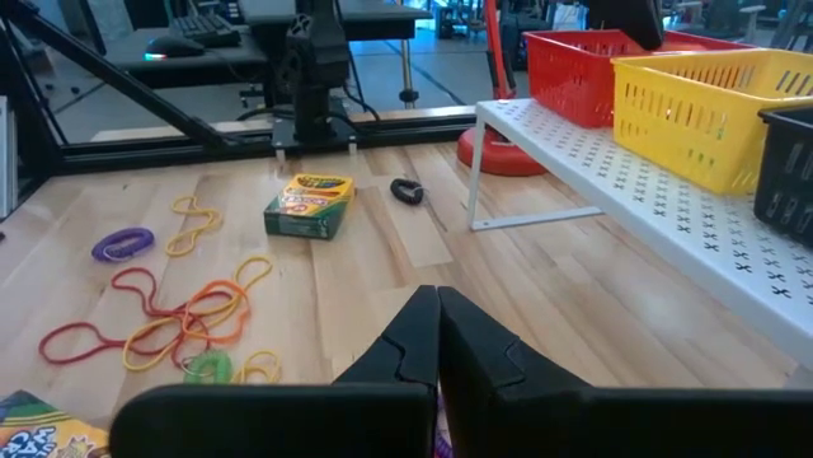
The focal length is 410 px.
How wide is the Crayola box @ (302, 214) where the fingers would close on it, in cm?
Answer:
8.1
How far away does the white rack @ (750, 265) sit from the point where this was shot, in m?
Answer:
0.179
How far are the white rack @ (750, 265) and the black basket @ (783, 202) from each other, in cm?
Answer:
4.3
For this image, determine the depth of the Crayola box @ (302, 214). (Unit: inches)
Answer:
16.9
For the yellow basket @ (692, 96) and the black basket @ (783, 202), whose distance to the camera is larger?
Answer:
yellow basket
